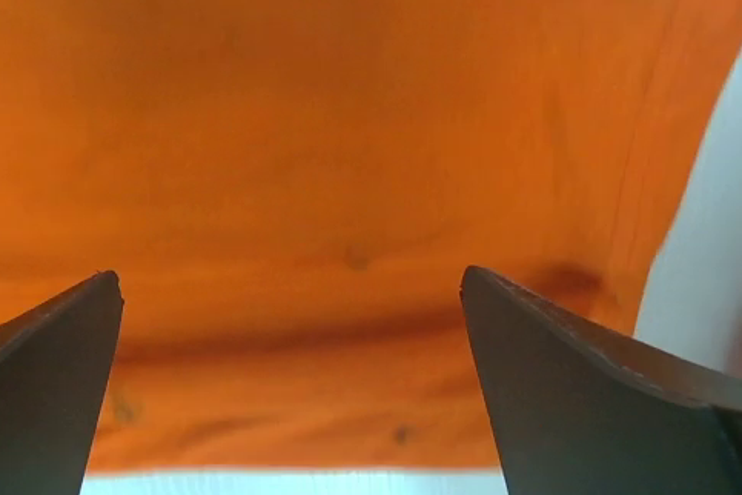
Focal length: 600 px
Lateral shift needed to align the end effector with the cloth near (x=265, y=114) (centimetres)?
Left by 0.8 cm.
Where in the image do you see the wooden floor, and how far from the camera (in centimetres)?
Not in view.
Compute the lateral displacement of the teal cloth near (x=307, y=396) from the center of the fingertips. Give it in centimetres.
Teal cloth not found.
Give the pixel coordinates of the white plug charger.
No white plug charger in this image.
